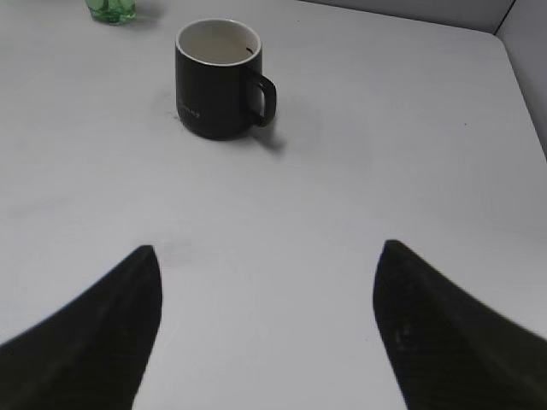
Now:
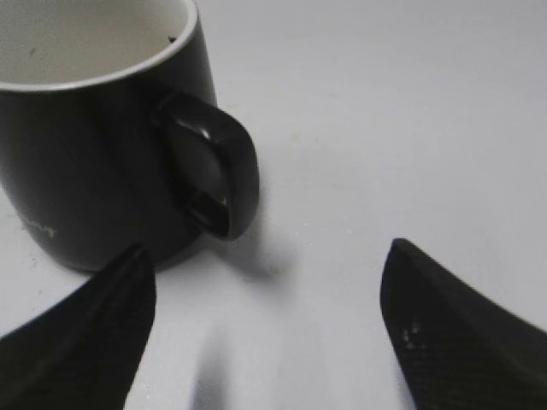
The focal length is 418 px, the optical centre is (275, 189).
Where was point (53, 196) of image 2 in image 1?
[205, 102]
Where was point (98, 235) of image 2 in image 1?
[215, 119]
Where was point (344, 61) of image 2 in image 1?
[323, 60]
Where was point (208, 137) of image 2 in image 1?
[262, 85]
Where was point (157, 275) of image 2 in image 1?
[230, 142]
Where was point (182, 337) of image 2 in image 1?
[240, 162]
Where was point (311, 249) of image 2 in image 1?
[292, 141]
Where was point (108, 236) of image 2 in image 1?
[218, 120]
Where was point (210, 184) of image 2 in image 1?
[256, 106]
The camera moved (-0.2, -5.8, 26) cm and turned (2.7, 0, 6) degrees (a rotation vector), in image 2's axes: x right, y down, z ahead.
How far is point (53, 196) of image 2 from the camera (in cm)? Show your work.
In image 1: (205, 102)
Lens distortion: small
With the camera's turn undone = (205, 102) rotated by (-2.7, 0, -6) degrees = (198, 130)
Disparity in x = 198 - 53 = 145 px
Pixels from centre = 198 - 275 = -77 px
Depth = (focal length * move right - pixels from centre * move ahead) / disparity = (418 * (-0.2) - (-77) * 26) / 145 = (-83.6 - (-2002)) / 145 = 1918.4 / 145 = 13.2 cm
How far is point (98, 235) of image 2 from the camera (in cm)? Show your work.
In image 1: (215, 119)
Lens distortion: small
With the camera's turn undone = (215, 119) rotated by (-2.7, 0, -6) degrees = (209, 146)
Disparity in x = 209 - 98 = 111 px
Pixels from centre = 209 - 275 = -66 px
Depth = (focal length * move right - pixels from centre * move ahead) / disparity = (418 * (-0.2) - (-66) * 26) / 111 = (-83.6 - (-1716)) / 111 = 1632.4 / 111 = 14.7 cm
